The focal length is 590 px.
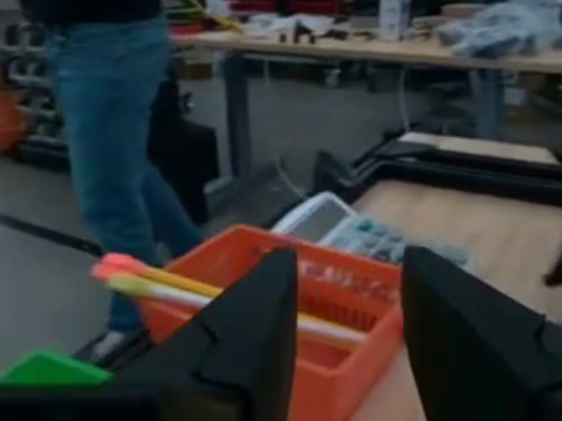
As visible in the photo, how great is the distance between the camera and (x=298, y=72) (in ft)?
14.832

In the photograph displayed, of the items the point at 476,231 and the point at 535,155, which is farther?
the point at 535,155

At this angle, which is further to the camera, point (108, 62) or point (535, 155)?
point (108, 62)

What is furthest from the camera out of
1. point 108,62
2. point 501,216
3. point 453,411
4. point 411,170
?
point 108,62

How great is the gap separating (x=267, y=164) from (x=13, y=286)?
4.233 ft

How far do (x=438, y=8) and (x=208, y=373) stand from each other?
2498 millimetres

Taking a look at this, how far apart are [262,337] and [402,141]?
2.286 feet

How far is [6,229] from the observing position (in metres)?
2.570

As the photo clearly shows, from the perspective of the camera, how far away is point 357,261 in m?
0.387

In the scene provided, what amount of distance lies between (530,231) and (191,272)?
1.052 ft

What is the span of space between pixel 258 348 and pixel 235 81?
110.64 inches

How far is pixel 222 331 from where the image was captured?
2.85 inches

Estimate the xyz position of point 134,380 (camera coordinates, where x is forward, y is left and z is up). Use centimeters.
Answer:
(6.1, 1.5, -1.7)

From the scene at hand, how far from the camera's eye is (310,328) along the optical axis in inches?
14.15

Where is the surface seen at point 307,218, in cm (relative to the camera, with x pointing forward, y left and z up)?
(47.9, -2.2, -0.6)

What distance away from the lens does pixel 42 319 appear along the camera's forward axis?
1906mm

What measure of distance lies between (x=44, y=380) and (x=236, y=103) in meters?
2.599

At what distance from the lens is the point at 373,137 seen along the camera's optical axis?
3163 millimetres

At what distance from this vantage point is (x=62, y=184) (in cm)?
301.7

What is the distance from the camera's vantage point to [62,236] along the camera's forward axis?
8.065 feet

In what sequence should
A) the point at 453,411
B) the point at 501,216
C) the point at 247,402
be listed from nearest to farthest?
the point at 247,402 → the point at 453,411 → the point at 501,216

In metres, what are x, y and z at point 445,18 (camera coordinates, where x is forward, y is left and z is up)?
(2.147, -0.626, 0.729)

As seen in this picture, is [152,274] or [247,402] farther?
[152,274]
